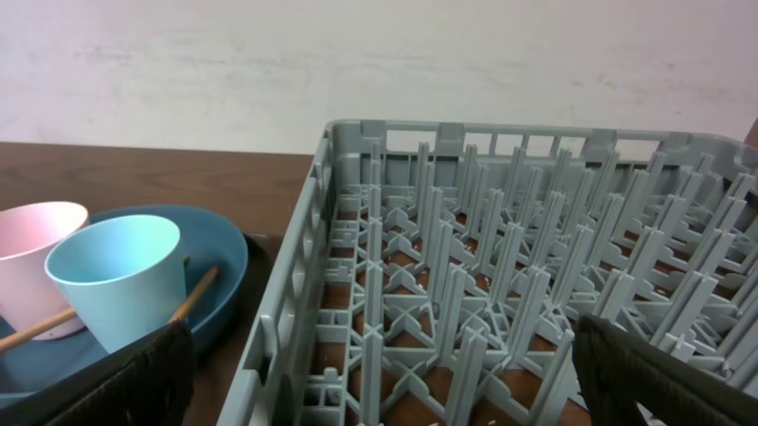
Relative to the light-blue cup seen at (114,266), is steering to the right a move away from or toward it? away from
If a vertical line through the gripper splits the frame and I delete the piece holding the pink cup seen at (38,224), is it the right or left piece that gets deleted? left
